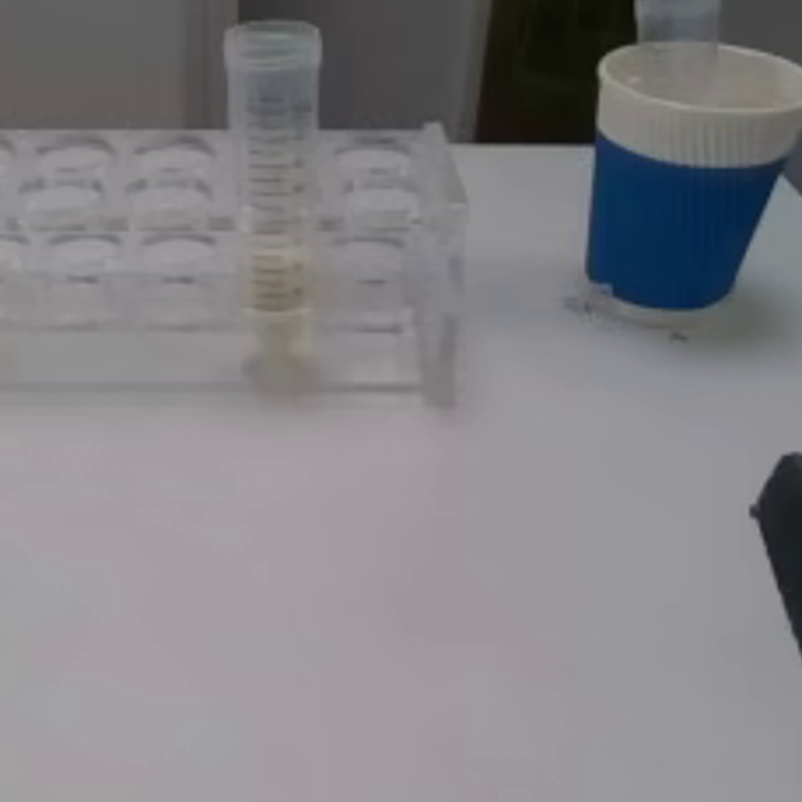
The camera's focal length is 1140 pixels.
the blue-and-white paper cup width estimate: 6.4 cm
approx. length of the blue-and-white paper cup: 10.2 cm
